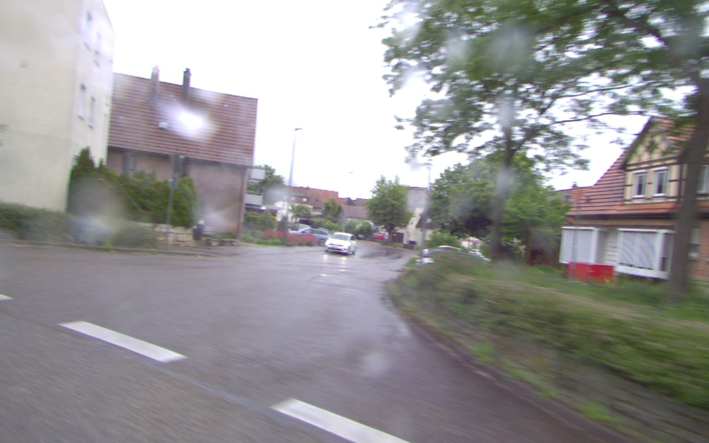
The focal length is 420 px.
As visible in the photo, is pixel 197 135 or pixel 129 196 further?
pixel 197 135

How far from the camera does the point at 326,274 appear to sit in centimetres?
1563

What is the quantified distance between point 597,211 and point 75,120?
87.4 feet

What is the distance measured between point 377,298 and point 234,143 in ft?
77.3

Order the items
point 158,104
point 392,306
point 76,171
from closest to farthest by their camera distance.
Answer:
point 392,306, point 76,171, point 158,104

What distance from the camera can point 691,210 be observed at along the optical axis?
549 cm

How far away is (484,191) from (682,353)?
37.4m

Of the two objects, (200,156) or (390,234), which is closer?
(200,156)

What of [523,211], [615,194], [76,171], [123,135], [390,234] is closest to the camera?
[76,171]

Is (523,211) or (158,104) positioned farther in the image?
(523,211)

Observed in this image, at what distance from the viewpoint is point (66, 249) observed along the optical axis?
11.5 m

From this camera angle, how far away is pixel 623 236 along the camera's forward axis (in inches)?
857

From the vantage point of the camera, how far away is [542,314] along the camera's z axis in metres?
4.68

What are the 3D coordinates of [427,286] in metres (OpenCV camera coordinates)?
(1.46, 1.24, 8.17)

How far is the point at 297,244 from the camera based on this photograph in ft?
109

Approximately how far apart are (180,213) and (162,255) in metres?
5.09

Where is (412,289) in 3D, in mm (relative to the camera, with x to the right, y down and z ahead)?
(1274, 1443, 9089)

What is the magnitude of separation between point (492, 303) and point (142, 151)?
28.0 m

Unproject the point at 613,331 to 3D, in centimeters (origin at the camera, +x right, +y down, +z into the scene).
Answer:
(244, 100, 378)

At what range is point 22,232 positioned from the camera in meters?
11.0

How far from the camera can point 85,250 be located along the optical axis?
11.9m

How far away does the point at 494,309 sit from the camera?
5.51m

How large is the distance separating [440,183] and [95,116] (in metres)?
45.5
